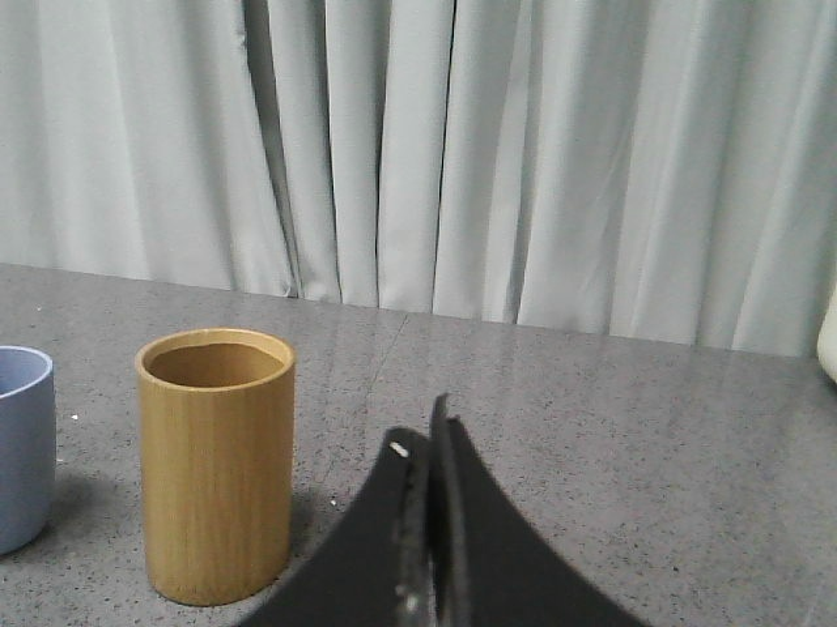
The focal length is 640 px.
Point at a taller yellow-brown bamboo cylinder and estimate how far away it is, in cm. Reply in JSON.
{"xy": [233, 392], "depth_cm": 31.3}
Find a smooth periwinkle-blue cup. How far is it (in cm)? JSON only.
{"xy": [28, 392], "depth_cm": 35.4}
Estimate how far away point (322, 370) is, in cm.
64.2
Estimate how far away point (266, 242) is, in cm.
83.0
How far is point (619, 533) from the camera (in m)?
0.434
